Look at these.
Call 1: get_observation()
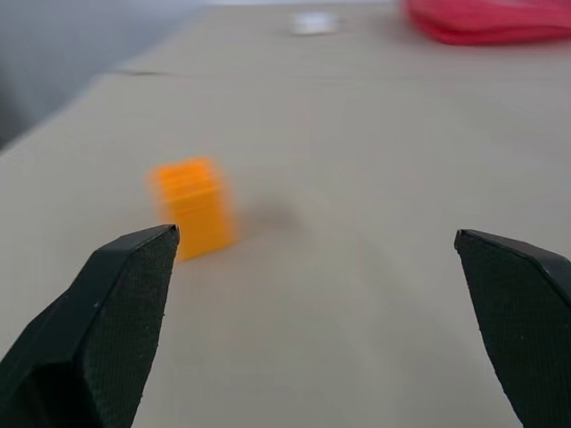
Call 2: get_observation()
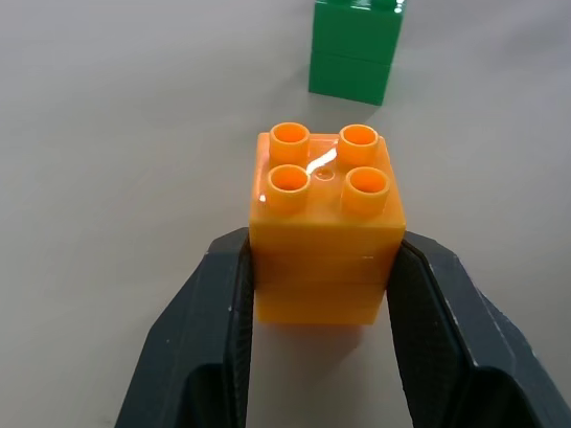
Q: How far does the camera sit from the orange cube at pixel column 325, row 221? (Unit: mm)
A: I'd say 85 millimetres.
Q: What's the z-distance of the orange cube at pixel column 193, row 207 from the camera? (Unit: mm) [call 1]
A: Close to 188 millimetres.
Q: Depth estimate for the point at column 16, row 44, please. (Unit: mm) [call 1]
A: 838 millimetres.
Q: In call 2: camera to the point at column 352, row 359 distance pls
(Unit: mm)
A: It's roughly 101 millimetres from the lens.
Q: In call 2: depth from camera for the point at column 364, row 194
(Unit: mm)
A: Approximately 81 millimetres.
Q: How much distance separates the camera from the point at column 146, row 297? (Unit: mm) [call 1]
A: It's roughly 79 millimetres from the lens.
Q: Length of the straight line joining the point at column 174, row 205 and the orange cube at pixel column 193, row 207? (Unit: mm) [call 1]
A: Approximately 9 millimetres.
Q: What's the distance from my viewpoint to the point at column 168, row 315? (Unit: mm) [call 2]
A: Around 67 millimetres.
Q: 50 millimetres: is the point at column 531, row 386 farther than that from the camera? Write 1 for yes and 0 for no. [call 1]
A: 1
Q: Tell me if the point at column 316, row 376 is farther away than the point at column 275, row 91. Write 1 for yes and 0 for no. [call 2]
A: 0
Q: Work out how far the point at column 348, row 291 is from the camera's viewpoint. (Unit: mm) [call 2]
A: Around 94 millimetres.
